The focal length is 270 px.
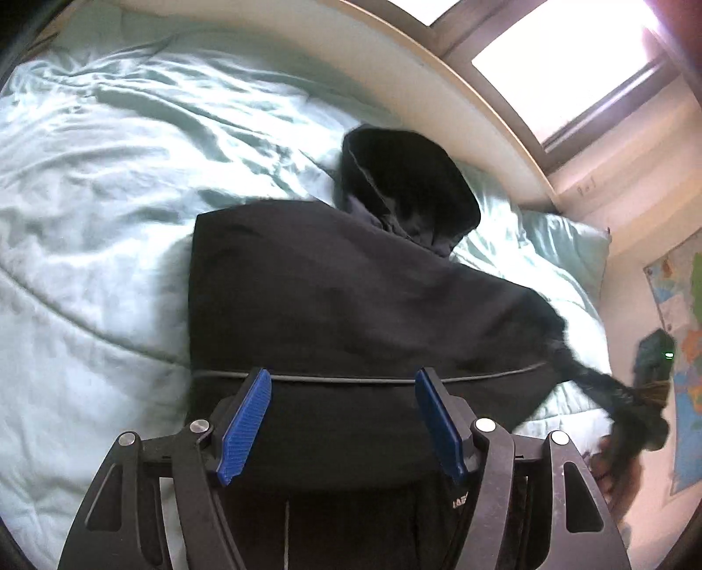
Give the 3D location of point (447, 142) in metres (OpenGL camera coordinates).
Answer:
(0.282, 0.434, -0.627)

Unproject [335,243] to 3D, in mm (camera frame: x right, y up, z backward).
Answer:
(-8, 44, -214)

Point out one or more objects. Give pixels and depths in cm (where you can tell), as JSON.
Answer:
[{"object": "map poster", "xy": [685, 351]}, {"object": "black hooded jacket", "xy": [334, 298], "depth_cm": 19.0}, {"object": "pillow", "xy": [566, 241], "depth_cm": 67.0}, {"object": "curved beige headboard", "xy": [439, 75], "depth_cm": 45.0}, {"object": "pale green duvet", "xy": [97, 184]}, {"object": "sleeve", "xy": [537, 322]}]

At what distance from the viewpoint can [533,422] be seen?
0.462 m

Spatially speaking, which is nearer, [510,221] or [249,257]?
[249,257]

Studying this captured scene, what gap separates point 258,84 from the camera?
36.5cm

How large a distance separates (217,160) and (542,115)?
1.012 metres

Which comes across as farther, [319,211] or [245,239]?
[319,211]

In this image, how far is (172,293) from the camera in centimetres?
21.0

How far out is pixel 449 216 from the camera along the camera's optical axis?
440 mm

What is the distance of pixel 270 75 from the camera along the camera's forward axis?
15.12 inches

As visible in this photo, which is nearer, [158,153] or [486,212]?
[158,153]

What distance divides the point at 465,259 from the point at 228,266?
0.481 m

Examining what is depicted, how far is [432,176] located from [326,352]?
372 mm

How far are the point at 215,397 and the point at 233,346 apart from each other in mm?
37

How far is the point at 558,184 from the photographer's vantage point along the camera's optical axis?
27.99 inches

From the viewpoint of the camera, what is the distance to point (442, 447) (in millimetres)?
75

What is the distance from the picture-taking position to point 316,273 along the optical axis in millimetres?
194
